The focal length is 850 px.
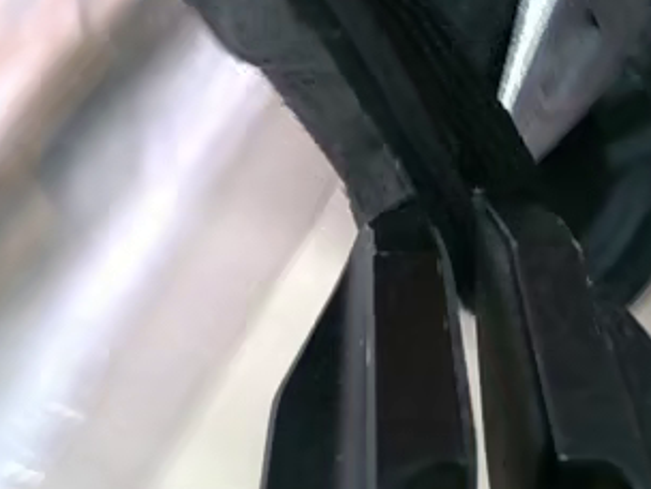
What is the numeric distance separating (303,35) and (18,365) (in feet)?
0.587

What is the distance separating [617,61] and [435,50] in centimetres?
4.7

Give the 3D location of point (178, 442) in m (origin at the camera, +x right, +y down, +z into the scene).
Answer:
(-0.032, 0.043, 0.193)

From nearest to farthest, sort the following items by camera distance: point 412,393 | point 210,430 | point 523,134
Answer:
point 412,393 < point 523,134 < point 210,430

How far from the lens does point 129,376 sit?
0.214 metres

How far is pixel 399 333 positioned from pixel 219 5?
42mm

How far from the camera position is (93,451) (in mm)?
205

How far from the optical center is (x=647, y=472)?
2.34 inches

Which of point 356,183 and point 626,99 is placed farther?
point 626,99

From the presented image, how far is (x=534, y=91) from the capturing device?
116mm

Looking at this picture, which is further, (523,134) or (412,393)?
(523,134)

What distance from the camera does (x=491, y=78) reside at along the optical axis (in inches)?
4.42

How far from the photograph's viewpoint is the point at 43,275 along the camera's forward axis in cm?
25.8

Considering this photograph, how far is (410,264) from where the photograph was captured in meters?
0.080

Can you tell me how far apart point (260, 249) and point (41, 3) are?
0.184m

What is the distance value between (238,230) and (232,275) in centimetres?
1.4

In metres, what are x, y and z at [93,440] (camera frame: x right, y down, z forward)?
(-0.054, 0.046, 0.207)

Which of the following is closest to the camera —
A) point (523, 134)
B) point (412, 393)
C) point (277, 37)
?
point (412, 393)

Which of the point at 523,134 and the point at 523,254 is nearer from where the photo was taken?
the point at 523,254

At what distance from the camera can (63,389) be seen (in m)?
0.223

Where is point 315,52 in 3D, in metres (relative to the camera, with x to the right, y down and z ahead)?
(-0.001, -0.020, 0.089)

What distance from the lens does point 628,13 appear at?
0.126m
